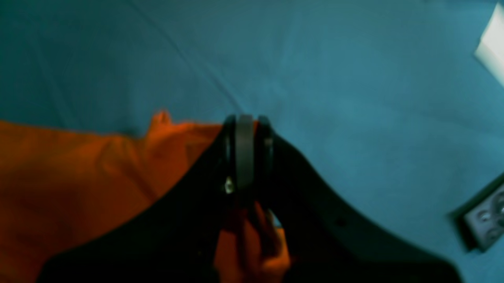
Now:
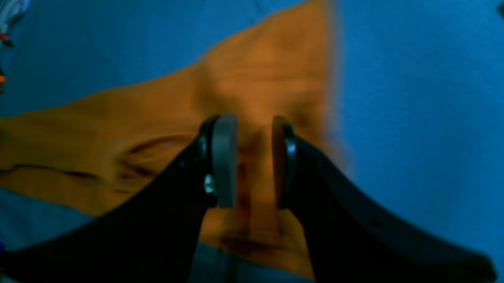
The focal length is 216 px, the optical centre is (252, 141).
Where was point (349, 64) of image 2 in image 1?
hidden
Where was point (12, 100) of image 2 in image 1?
out of view
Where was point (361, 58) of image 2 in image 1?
hidden
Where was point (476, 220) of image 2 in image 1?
out of view
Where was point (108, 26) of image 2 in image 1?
[63, 94]
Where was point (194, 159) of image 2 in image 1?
on the gripper
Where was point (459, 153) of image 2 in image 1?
out of view
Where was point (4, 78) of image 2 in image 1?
out of view
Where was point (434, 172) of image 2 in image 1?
out of view
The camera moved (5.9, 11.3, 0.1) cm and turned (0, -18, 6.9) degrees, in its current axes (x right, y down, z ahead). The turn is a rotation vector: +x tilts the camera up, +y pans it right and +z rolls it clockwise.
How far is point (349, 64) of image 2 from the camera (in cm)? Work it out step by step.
Match in image 1: hidden, so can't triangulate
Depth ~ 15.0 cm
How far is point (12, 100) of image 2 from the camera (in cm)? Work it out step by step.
Match in image 1: out of view, so can't triangulate
Depth ~ 33.2 cm
